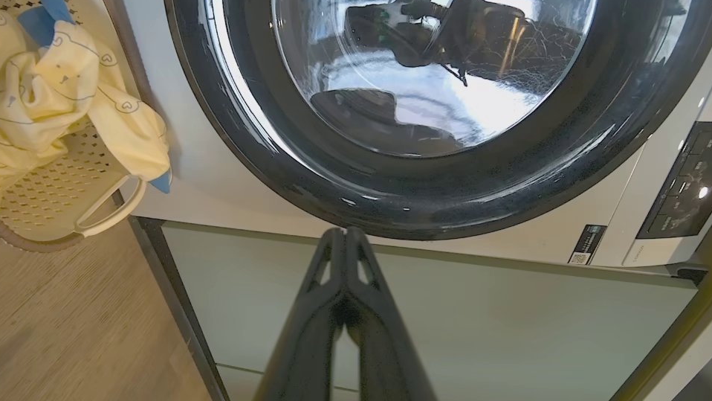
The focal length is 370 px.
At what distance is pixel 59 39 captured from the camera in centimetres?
31.5

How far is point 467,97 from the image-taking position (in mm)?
385

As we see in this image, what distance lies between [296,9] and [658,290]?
550 mm

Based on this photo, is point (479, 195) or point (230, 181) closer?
point (479, 195)

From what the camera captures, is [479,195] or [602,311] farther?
[602,311]

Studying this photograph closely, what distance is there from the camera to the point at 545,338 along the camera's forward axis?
1.819 feet

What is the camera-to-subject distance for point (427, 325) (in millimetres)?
595

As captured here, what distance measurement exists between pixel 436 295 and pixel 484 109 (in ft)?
0.948

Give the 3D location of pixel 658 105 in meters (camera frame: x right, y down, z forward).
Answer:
(0.271, -0.085, 0.321)

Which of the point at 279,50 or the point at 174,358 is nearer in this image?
the point at 279,50

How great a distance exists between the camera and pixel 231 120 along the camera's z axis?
39.8 cm

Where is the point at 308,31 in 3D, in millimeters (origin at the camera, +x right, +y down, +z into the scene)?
(-51, -180, 377)

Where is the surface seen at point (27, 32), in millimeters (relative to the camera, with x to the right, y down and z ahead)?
(-323, -165, 327)

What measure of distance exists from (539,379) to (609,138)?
0.452 meters

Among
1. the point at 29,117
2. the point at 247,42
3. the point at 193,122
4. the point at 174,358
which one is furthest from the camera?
the point at 174,358

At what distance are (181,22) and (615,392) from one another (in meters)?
0.816

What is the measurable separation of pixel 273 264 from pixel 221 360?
1.251ft

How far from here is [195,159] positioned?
0.490 meters

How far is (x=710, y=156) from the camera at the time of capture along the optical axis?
36.7 centimetres

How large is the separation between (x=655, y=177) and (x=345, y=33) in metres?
0.362

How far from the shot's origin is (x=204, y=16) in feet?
1.148

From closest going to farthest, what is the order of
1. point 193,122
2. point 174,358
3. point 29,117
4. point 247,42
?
point 29,117 < point 247,42 < point 193,122 < point 174,358

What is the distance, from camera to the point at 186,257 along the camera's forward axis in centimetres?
62.2
